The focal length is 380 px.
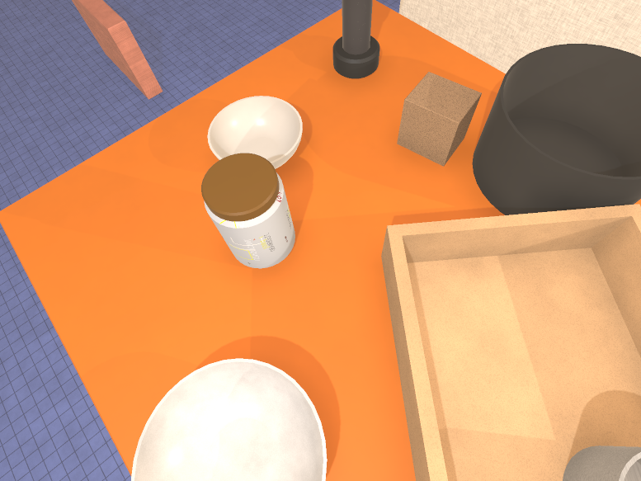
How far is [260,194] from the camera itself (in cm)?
36.0

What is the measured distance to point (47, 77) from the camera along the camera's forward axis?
1.957 m

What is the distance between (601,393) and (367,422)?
234 millimetres

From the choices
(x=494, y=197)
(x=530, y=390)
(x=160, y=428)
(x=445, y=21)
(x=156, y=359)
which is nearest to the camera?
(x=160, y=428)

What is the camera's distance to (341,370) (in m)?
0.400

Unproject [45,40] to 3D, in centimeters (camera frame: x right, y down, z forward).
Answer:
(-154.1, -112.1, 210.9)

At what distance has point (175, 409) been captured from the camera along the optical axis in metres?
0.360

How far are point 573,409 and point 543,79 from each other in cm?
39.4

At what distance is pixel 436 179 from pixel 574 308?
220 mm

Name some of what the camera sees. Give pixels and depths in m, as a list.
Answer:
- bowl (256, 129): 0.559 m
- jar (249, 209): 0.353 m
- box (436, 117): 0.457 m
- pot (571, 125): 0.529 m

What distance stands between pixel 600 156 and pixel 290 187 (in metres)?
0.419

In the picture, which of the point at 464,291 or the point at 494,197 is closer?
the point at 464,291

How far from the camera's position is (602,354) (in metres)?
0.389

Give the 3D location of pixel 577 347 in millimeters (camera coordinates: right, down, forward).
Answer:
(269, 112, 393)

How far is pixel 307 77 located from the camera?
616 mm

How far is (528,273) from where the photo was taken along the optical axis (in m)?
0.434

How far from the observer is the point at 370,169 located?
521 millimetres

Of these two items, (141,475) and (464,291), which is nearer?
(141,475)
